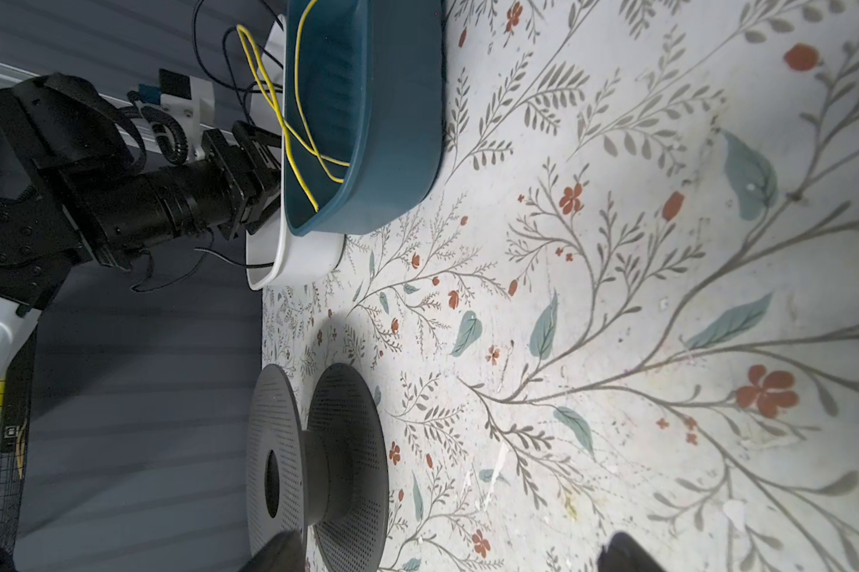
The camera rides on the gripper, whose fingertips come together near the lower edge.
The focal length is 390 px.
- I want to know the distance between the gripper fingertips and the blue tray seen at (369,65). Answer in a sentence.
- Measured at the fingertips, my distance to the blue tray seen at (369,65) is 228 mm.
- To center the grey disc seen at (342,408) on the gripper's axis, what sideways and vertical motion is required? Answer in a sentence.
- The sideways and vertical offset from the gripper's axis to the grey disc seen at (342,408) is 105 mm left and 150 mm down.
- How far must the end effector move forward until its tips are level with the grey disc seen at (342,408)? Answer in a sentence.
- To be level with the grey disc seen at (342,408), the gripper must still advance 252 mm.
